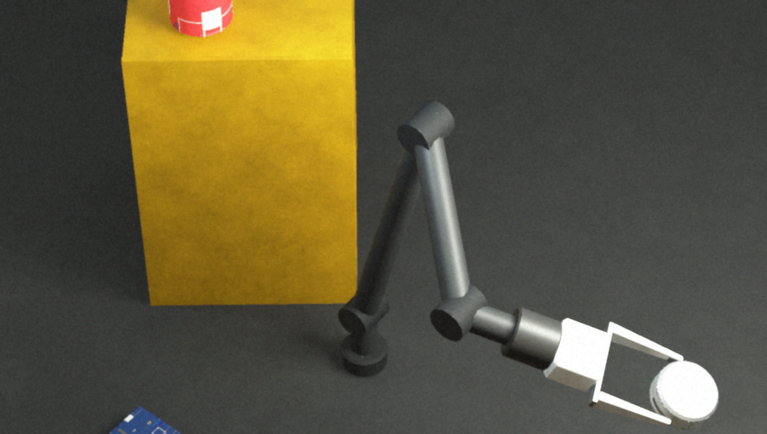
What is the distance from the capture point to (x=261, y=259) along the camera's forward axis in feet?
11.390

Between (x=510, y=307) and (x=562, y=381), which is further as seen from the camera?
(x=510, y=307)

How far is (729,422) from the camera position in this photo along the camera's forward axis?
338.8cm

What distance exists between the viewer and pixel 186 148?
3.299 m

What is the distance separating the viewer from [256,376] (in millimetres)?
3451

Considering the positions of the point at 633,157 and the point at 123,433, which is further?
the point at 633,157

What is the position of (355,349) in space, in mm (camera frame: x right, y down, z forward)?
(-41, 195, 3428)

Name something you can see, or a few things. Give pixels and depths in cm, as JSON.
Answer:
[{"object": "can", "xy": [684, 394], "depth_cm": 300.5}]

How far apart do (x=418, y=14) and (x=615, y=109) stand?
1.306ft

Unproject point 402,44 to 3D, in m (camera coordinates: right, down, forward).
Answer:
(0.033, -0.291, 3.939)

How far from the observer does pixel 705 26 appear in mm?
3965

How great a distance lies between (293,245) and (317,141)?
0.727 feet

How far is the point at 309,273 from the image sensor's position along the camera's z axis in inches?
137.65

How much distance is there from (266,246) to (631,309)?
564 millimetres

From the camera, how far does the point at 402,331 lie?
11.513 ft

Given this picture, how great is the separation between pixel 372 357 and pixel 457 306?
0.494 metres

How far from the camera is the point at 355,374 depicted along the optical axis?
11.302 ft

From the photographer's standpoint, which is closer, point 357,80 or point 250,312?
point 250,312
